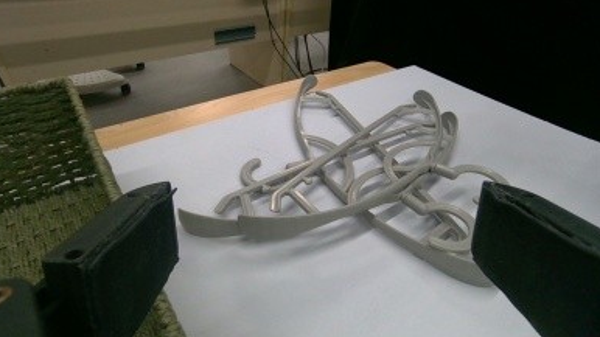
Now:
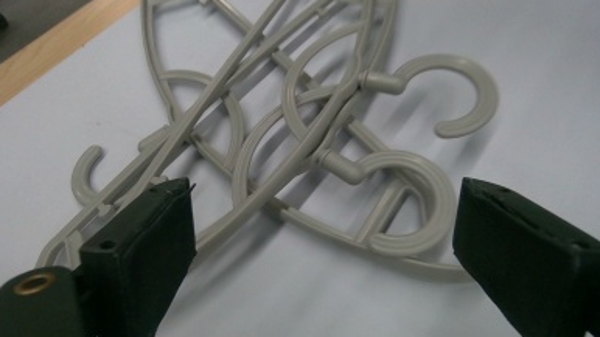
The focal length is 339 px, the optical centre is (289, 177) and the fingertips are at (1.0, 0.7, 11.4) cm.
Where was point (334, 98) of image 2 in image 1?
[414, 171]
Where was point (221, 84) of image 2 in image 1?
[342, 150]
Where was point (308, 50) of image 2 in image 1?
[397, 147]
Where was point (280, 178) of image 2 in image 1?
[379, 198]
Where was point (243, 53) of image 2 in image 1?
[357, 139]
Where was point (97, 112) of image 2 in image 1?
[258, 143]
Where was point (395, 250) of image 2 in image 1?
[444, 246]
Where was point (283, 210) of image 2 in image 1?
[375, 218]
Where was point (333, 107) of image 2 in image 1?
[415, 173]
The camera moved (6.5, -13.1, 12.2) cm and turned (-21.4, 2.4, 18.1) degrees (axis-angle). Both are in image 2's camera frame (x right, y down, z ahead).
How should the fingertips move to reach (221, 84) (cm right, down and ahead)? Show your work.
Same point in image 1: (342, 150)
Lens distortion: small
With the camera's turn undone = (342, 150) rotated by (21.4, -2.4, -18.1) degrees = (299, -1)
Shift in y = -1 - 84 = -85 px
Pixels from centre = -1 - 177 = -178 px
Depth = (focal length * move down - pixels from centre * move ahead) / shift = (339 * (-13.1) - (-178) * 12.2) / (-85) = (-4440.9 - (-2171.6)) / (-85) = -2269.3 / (-85) = 26.7 cm
Right of the camera = (x - centre x) * depth / focal length = (221 - 289) * 26.7 / 339 = -5.4 cm
Down from the camera = (y - centre y) * depth / focal length = (84 - 177) * 26.7 / 339 = -7.3 cm
From the fingertips = (right, down, depth) - fingertips = (-5.4, -7.3, 26.7) - (1.0, 0.7, 11.4) = (-6.4, -8.0, 15.3) cm
Would the fingertips close on that exact spot? no
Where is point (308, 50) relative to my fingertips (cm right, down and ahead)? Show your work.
Same point in image 1: (397, 147)
Lens distortion: small
With the camera's turn undone = (397, 147) rotated by (21.4, -2.4, -18.1) degrees = (357, -24)
Shift in y = -24 - 50 = -74 px
Pixels from centre = -24 - 177 = -201 px
Depth = (focal length * move down - pixels from centre * move ahead) / shift = (339 * (-13.1) - (-201) * 12.2) / (-74) = (-4440.9 - (-2452.2)) / (-74) = -1988.7 / (-74) = 26.9 cm
Right of the camera = (x - centre x) * depth / focal length = (308 - 289) * 26.9 / 339 = 1.5 cm
Down from the camera = (y - centre y) * depth / focal length = (50 - 177) * 26.9 / 339 = -10.1 cm
From the fingertips = (right, down, depth) - fingertips = (1.5, -10.1, 26.9) - (1.0, 0.7, 11.4) = (0.5, -10.8, 15.5) cm
Would the fingertips close on that exact spot? no
